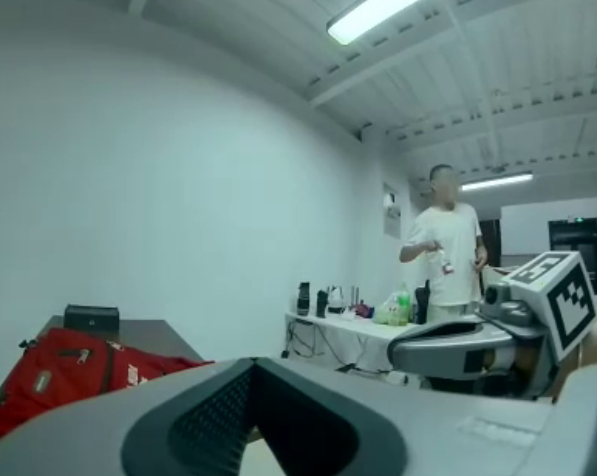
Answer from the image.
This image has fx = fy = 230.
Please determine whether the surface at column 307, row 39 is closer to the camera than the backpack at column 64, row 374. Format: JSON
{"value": false}

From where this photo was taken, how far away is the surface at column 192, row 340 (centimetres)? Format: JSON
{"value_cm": 121.1}

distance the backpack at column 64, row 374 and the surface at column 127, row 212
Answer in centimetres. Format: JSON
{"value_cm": 97.0}

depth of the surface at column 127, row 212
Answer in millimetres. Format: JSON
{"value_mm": 1005}

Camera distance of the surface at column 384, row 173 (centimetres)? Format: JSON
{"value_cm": 274.6}

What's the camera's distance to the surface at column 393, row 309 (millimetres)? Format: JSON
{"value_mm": 1574}

